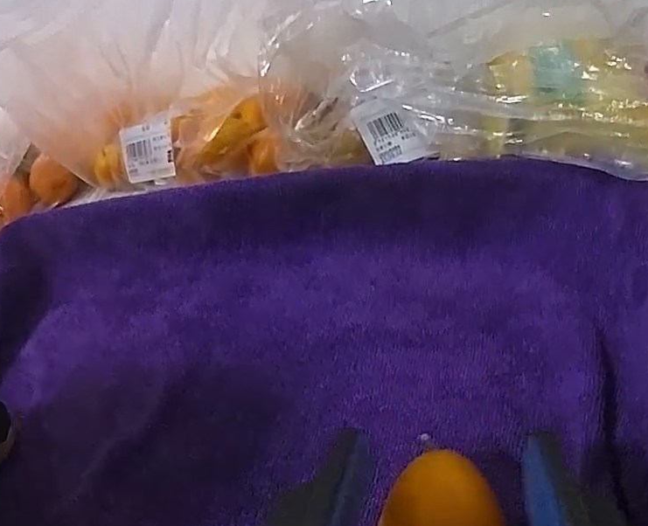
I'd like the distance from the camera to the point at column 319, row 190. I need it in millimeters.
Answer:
231
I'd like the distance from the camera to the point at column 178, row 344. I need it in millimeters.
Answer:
220
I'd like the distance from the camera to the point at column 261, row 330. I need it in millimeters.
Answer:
213
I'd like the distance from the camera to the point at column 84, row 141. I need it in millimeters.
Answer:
332
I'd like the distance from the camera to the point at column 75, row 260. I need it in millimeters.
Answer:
276
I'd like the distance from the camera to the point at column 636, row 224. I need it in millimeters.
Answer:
167
